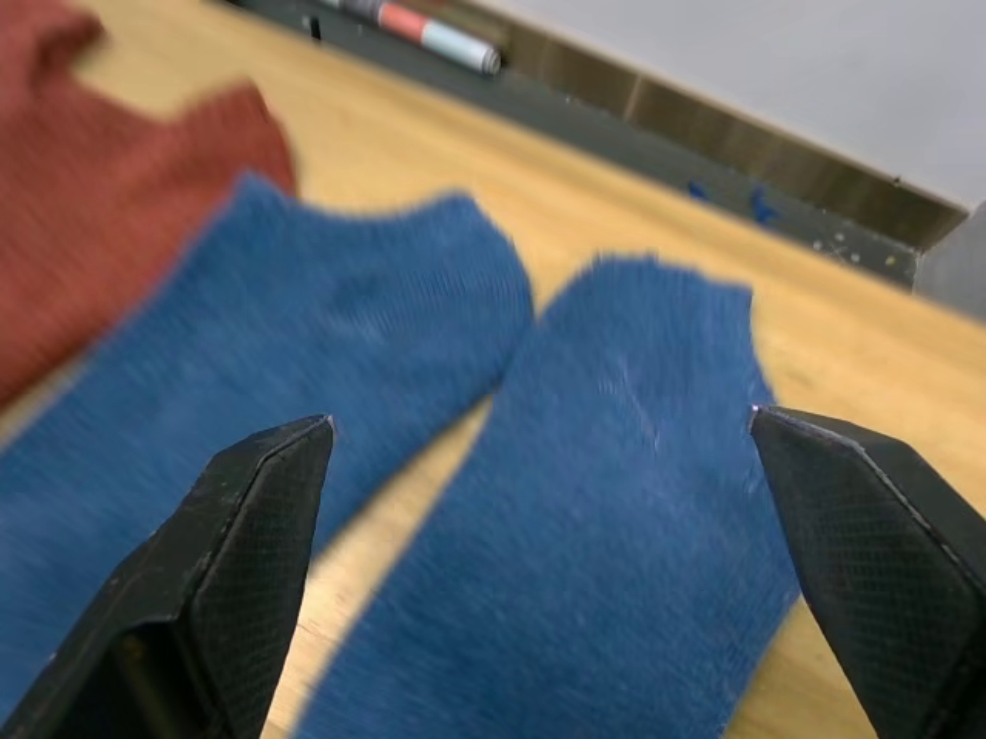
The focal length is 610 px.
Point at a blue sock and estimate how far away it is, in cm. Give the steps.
Pixel: (593, 588)
Edges: (458, 474), (760, 654)
Size in the image = sqrt((760 - 458)^2 + (654 - 474)^2) = 352 px
True size: about 8.1 cm
Depth = focal length * true size / size in the image = 610 * 8.1 / 352 = 14.0 cm
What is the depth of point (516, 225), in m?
0.188
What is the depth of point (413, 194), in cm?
19.2
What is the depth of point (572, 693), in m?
0.132
